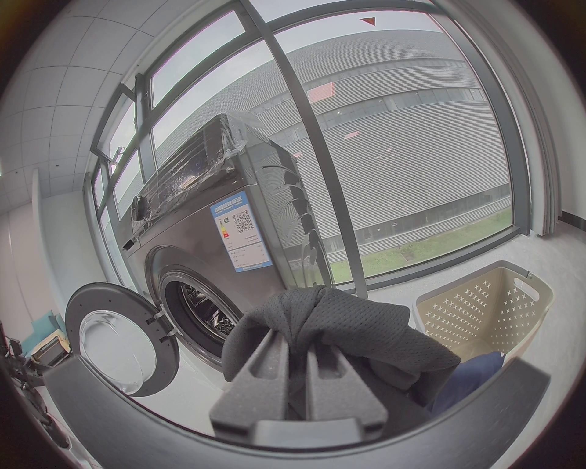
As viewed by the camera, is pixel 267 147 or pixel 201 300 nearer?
pixel 267 147

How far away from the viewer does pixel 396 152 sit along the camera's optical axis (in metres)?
0.755

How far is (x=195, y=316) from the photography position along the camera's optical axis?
0.467 meters

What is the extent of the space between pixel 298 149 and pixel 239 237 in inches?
31.47

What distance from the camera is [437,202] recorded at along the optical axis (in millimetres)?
761

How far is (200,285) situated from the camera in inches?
11.29

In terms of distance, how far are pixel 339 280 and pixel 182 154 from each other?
1.061 m

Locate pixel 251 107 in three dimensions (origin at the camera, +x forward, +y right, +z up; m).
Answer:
(0.825, -0.262, 0.811)

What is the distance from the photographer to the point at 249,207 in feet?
0.672

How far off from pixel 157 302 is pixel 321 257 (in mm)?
573

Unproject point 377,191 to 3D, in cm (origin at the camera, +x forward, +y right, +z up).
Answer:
(84.5, 49.2, 25.1)

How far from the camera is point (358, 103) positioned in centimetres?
72.2

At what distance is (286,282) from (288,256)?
4.4 cm

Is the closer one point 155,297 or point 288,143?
point 155,297

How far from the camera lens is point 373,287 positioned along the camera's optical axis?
92.0 centimetres

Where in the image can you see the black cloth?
[360, 333]

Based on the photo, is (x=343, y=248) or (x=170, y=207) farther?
(x=343, y=248)

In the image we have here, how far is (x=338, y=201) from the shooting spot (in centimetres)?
77.9
